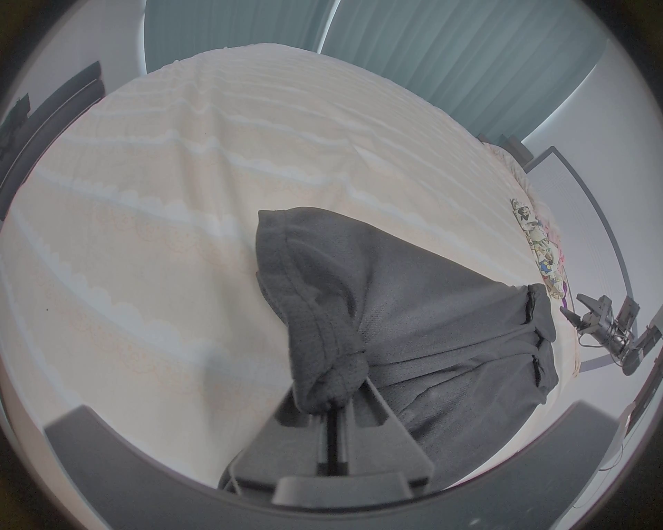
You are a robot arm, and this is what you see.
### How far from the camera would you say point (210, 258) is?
101 millimeters

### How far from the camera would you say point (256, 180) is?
135 millimeters

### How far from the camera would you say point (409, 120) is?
347 millimeters

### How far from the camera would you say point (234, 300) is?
97 millimeters

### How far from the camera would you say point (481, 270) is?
196 millimeters

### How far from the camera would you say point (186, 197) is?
109 millimeters

